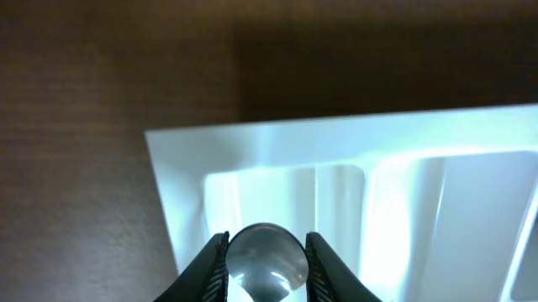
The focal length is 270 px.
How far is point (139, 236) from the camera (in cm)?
18.3
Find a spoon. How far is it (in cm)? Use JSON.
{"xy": [266, 257], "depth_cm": 8.7}
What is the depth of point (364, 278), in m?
0.20
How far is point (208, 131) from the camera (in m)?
0.11
